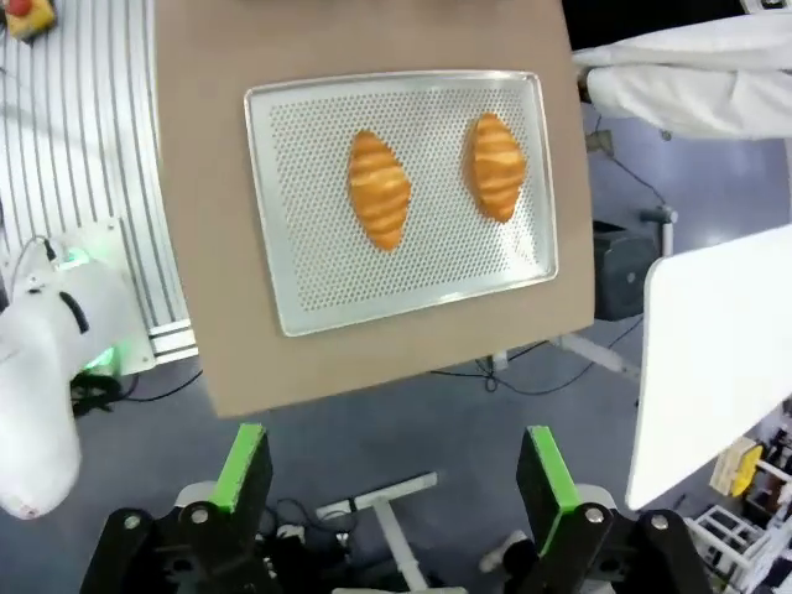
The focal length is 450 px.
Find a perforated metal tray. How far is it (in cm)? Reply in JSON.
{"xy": [334, 281], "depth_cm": 56.1}
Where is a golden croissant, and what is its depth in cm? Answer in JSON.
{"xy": [378, 180], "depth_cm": 50.4}
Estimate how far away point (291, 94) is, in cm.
49.3
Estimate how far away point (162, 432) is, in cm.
142.5
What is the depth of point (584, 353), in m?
1.15
